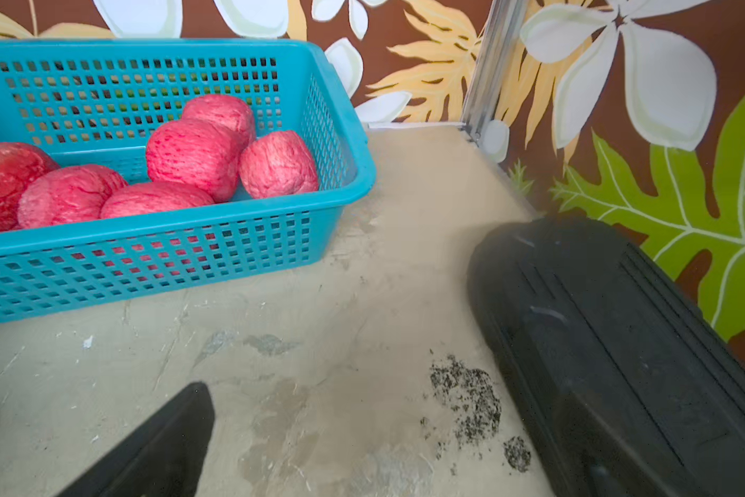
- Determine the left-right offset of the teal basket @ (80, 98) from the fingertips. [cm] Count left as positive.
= 31.2
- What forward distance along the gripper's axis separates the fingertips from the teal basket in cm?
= 30.4
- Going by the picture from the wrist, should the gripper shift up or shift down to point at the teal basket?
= up
